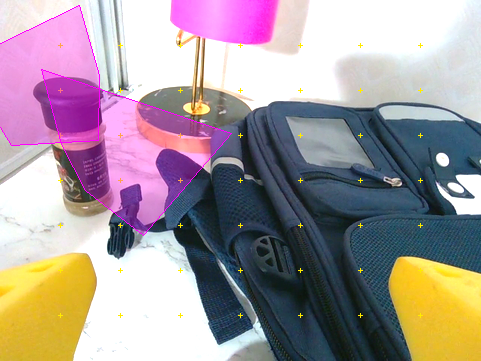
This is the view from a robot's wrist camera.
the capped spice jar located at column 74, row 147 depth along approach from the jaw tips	0.121 meters
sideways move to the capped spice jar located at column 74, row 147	0.120 meters to the left
